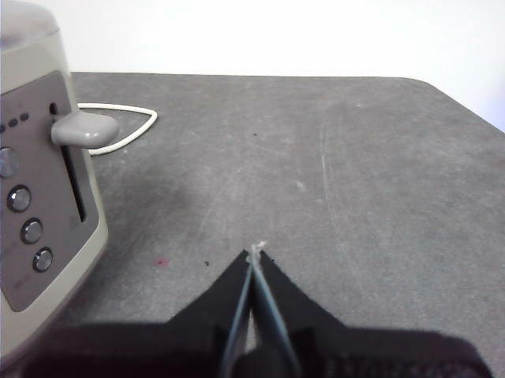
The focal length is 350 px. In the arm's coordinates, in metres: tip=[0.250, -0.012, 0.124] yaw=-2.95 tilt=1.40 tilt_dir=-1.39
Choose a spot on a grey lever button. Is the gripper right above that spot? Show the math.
Grey lever button: at (81, 129)
Where the gripper would land: below the image
Error right in the image: about -0.099 m
Error up in the image: about 0.084 m
Image right, in the arm's axes = (cos(yaw), sin(yaw)) = (cos(-2.95), sin(-2.95)) = (-0.982, -0.190)
Image up, in the arm's axes = (-sin(yaw), cos(yaw)) = (0.190, -0.982)
Move = error right * image right + error up * image up = -0.099 * (-0.982, -0.190) + 0.084 * (0.190, -0.982) = (0.113, -0.064) m
New position = tip + move = (0.250, -0.012) + (0.113, -0.064) = (0.363, -0.076) m
Length of the move = sqrt(0.113^2 + (-0.064)^2) = 0.130 m
Lined up (within 0.02 m)? 0.130 >= 0.02, so no
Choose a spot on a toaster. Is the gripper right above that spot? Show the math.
Toaster: at (55, 232)
Where the gripper would land: below the image
Error right in the image: about -0.116 m
Error up in the image: about 0.063 m
Image right, in the arm's axes = (cos(yaw), sin(yaw)) = (cos(-2.95), sin(-2.95)) = (-0.982, -0.190)
Image up, in the arm's axes = (-sin(yaw), cos(yaw)) = (0.190, -0.982)
Move = error right * image right + error up * image up = -0.116 * (-0.982, -0.190) + 0.063 * (0.190, -0.982) = (0.126, -0.040) m
New position = tip + move = (0.250, -0.012) + (0.126, -0.040) = (0.376, -0.052) m
Length of the move = sqrt(0.126^2 + (-0.040)^2) = 0.132 m
Lined up (within 0.02 m)? 0.132 >= 0.02, so no
